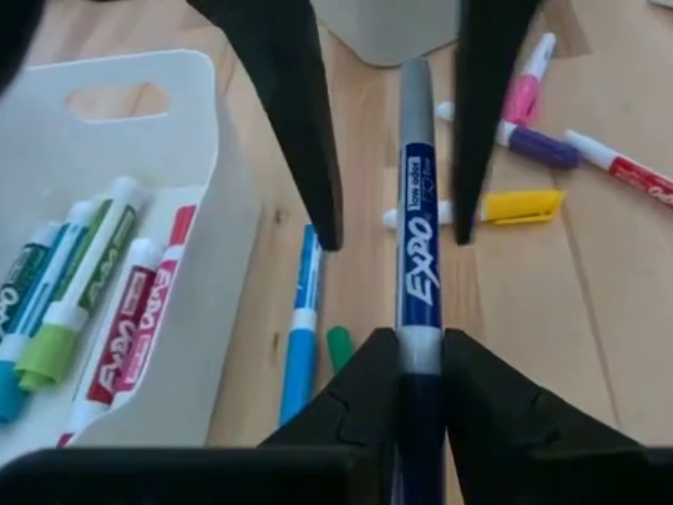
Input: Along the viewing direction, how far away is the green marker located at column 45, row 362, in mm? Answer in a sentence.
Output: In this image, the depth of the green marker located at column 45, row 362 is roughly 213 mm.
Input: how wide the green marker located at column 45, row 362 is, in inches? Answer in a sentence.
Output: The real-world width of the green marker located at column 45, row 362 is close to 0.8 in.
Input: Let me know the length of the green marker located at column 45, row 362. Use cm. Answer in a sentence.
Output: At full length, the green marker located at column 45, row 362 measures close to 12.0 cm.
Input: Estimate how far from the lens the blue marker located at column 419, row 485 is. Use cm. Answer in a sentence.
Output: The camera sees the blue marker located at column 419, row 485 at a depth of 8.6 cm.
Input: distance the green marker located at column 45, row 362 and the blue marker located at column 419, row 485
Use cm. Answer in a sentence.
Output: The green marker located at column 45, row 362 and the blue marker located at column 419, row 485 sit about 20.2 cm from each other.
